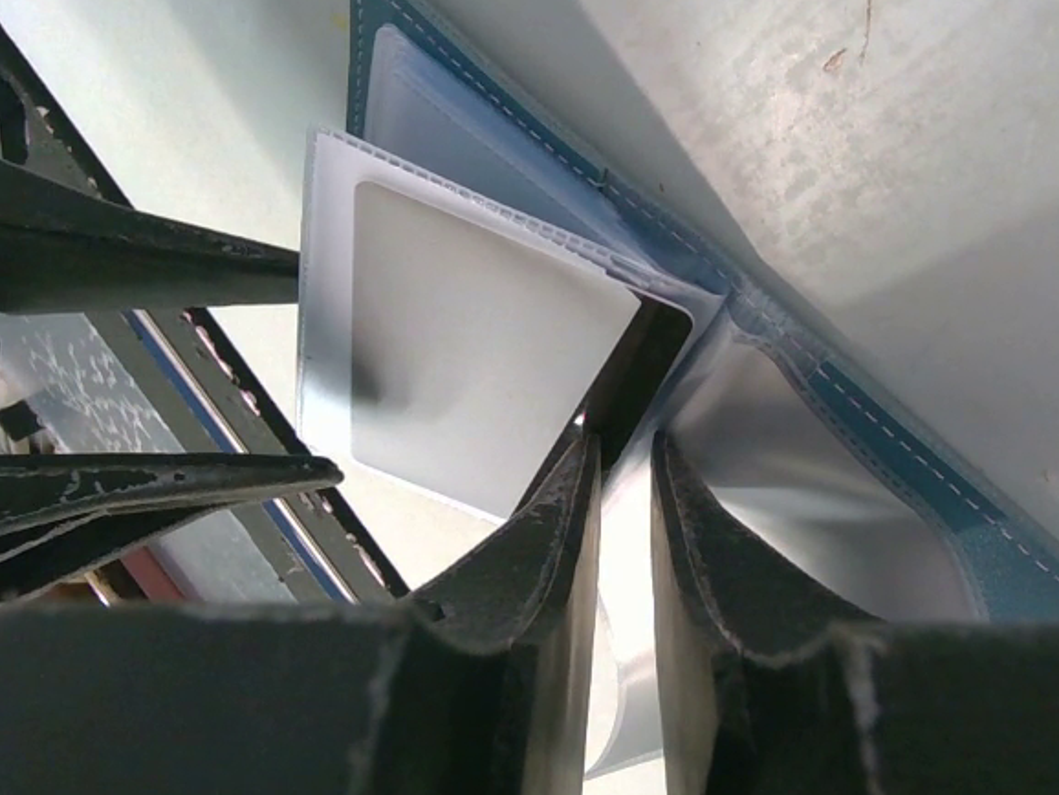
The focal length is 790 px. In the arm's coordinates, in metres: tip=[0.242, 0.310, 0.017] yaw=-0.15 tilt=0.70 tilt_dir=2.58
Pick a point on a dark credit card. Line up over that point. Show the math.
Dark credit card: pixel (642, 365)
Where the gripper would land: (645, 436)
Error right in the image: about 0.008 m
Error up in the image: about 0.027 m
Image right, in the arm's axes = (cos(yaw), sin(yaw)) = (cos(-0.15), sin(-0.15)) = (0.989, -0.149)
Image up, in the arm's axes = (-sin(yaw), cos(yaw)) = (0.149, 0.989)
Move = error right * image right + error up * image up = 0.008 * (0.989, -0.149) + 0.027 * (0.149, 0.989) = (0.012, 0.026) m
New position = tip + move = (0.242, 0.310) + (0.012, 0.026) = (0.254, 0.336) m
Distance to move = sqrt(0.012^2 + 0.026^2) = 0.029 m
Lined up already (within 0.02 m)? 0.029 >= 0.02, so no
